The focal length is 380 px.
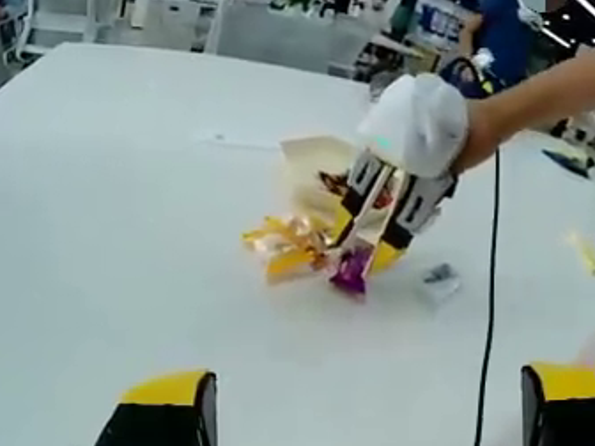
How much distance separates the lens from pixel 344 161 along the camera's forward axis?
24.51 inches

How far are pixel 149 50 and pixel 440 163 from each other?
97.7cm

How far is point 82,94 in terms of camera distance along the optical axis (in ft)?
2.02

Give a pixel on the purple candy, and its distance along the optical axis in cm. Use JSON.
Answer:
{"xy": [347, 273], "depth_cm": 38.2}

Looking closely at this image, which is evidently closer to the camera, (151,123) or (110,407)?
(110,407)

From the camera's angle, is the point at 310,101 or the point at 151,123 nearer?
the point at 151,123

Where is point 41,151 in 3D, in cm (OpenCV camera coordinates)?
(-37.5, -9.2, 44.2)

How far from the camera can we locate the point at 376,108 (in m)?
0.27

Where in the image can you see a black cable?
(491,299)

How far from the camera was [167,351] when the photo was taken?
27.9 cm

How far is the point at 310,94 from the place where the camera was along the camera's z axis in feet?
3.04

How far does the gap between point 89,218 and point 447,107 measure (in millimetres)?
371

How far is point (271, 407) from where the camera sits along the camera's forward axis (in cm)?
26.1

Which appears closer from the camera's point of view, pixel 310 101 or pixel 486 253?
pixel 486 253

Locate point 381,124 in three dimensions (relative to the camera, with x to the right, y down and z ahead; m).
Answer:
(0.061, -0.073, 0.265)

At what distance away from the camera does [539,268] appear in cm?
50.2

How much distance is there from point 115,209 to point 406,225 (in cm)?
31.7

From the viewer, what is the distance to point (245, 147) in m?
0.59

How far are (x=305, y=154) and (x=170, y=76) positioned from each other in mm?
430
